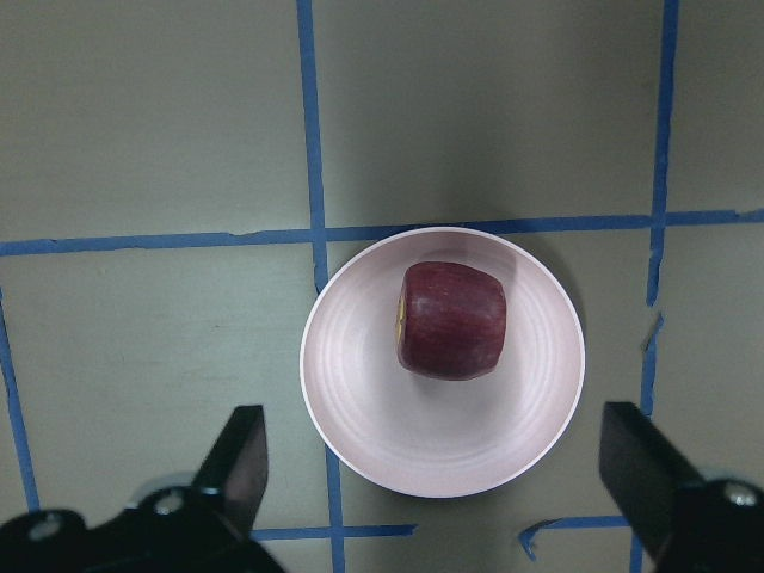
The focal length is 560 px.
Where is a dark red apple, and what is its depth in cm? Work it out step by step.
Location: (451, 307)
Edges: (451, 263), (451, 379)
Size in the image = 379 - 263 = 116 px
Real size ≈ 7.1 cm
Distance from the camera = focal length × real size / size in the image = 560 × 7.1 / 116 = 34.3 cm
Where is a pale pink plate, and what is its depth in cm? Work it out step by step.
Location: (423, 436)
Edges: (343, 460), (540, 264)
Size in the image = √((540 - 343)² + (460 - 264)²) = 278 px
Real size ≈ 19.6 cm
Distance from the camera = focal length × real size / size in the image = 560 × 19.6 / 278 = 39.5 cm
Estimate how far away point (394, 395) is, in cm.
41.6
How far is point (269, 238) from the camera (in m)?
0.397
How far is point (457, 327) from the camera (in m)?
0.327
